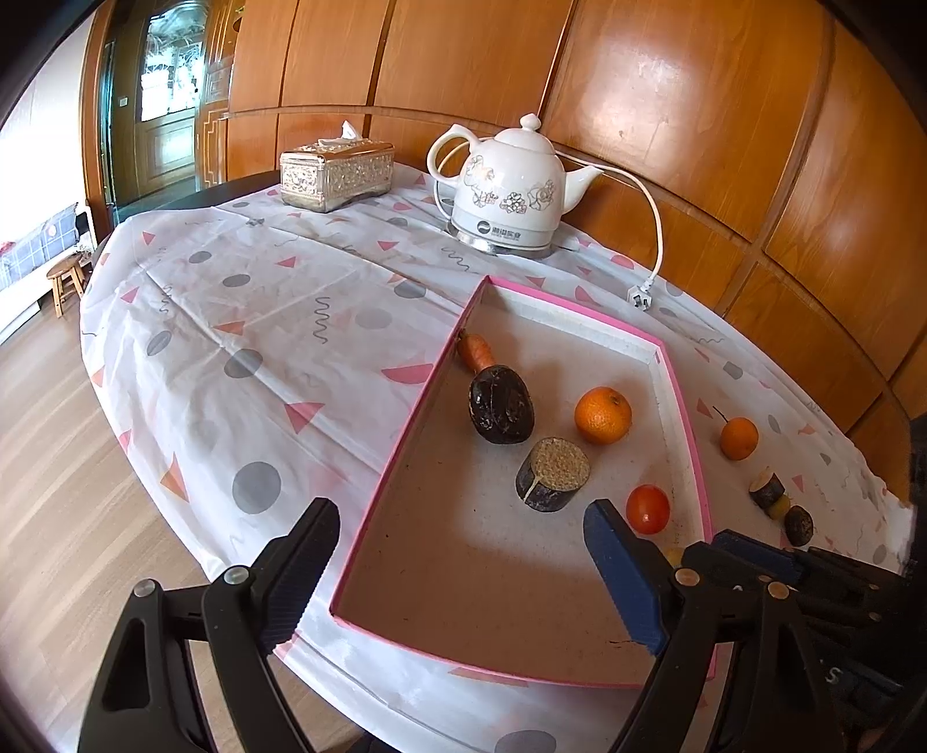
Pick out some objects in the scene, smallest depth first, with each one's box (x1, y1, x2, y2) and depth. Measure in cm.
- shallow pink-edged box: [331, 277, 711, 687], 16.0 cm
- red cherry tomato: [626, 484, 670, 535], 17.7 cm
- dark cylindrical vegetable piece: [516, 437, 590, 512], 18.0 cm
- dark cylindrical vegetable piece: [469, 365, 535, 444], 20.0 cm
- orange carrot: [457, 331, 495, 374], 24.6 cm
- white ceramic electric kettle: [427, 114, 601, 251], 37.1 cm
- silver tissue box: [280, 122, 395, 213], 41.3 cm

